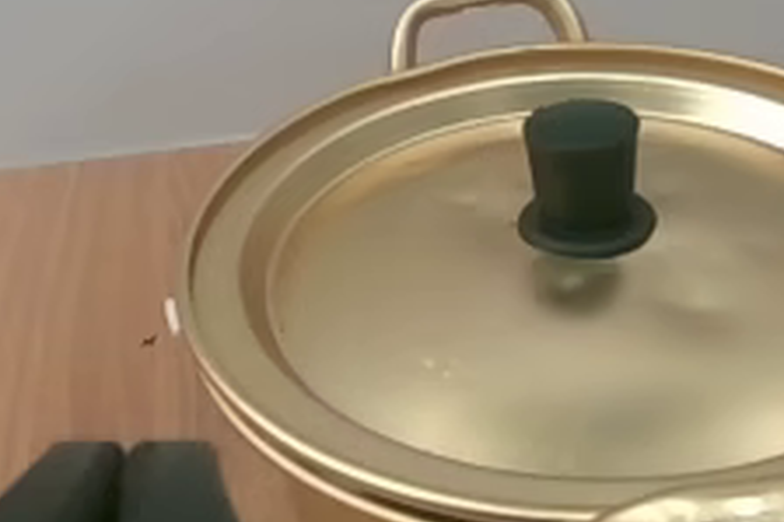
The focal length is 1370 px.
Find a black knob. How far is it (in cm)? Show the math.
Location: (586, 173)
Edge pixels: (588, 99), (588, 257)
Span in pixels = 257 − 99 = 158 px
Real span ≈ 3.2 cm
Distance from the camera = focal length × real span / span in pixels = 1370 × 3.2 / 158 = 27.7 cm
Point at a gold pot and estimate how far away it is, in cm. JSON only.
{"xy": [621, 443], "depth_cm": 23.4}
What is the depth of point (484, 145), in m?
0.336
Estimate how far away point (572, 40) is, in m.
0.365
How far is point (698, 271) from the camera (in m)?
0.268
